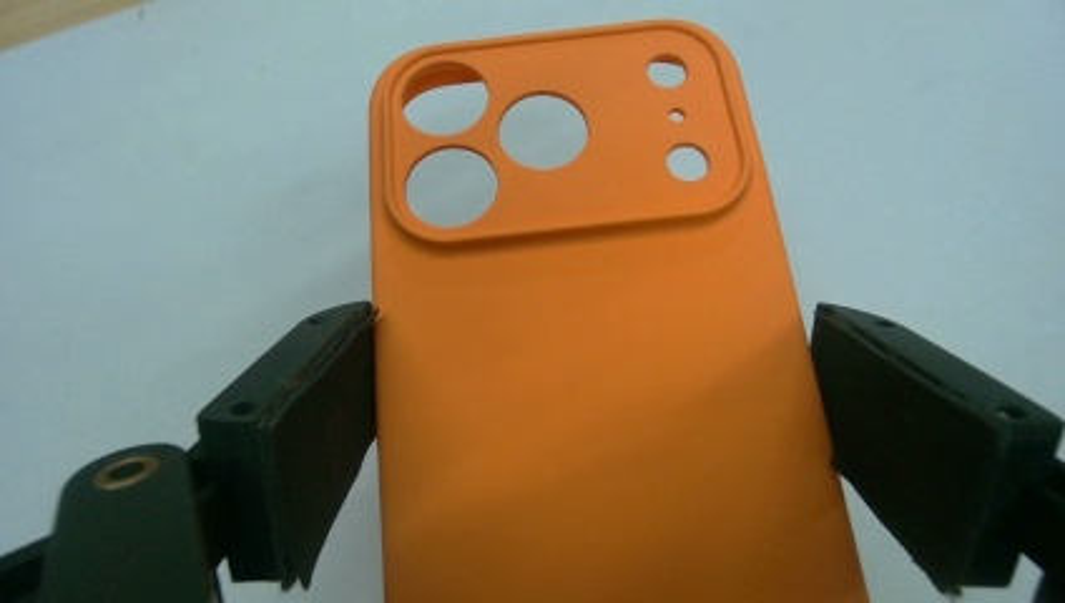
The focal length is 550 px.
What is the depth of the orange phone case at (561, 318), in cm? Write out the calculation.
Actual span: about 6.6 cm
Endpoints: (377, 326), (796, 310)
Apparent span = sqrt((796 - 377)^2 + (326 - 310)^2) = 419 px
Distance from the camera = focal length * actual span / apparent span = 550 * 6.6 / 419 = 8.7 cm
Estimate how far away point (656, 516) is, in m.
0.079
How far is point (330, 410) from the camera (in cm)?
7.3
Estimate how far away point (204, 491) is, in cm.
6.2
